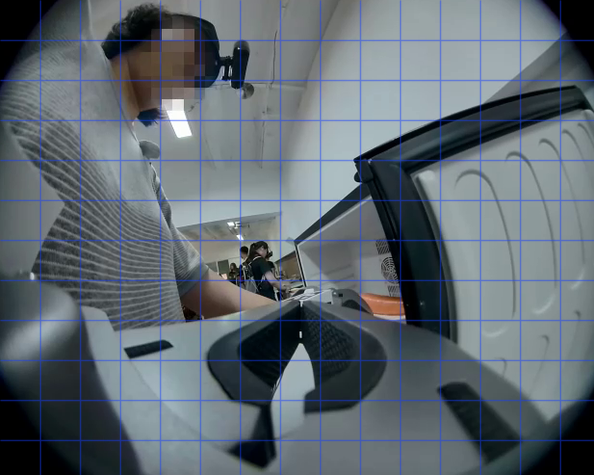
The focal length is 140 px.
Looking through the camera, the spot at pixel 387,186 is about 104 mm away.
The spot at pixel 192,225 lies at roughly 2434 mm from the camera.
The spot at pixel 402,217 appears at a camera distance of 98 mm.
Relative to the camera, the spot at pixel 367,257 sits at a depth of 468 mm.
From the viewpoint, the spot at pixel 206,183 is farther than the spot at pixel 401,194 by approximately 2465 mm.
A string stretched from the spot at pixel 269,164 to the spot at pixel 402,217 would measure 3246 mm.
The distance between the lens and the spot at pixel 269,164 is 2868 mm.
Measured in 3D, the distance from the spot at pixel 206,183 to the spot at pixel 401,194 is 3297 mm.
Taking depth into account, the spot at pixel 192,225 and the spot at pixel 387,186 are 3118 mm apart.
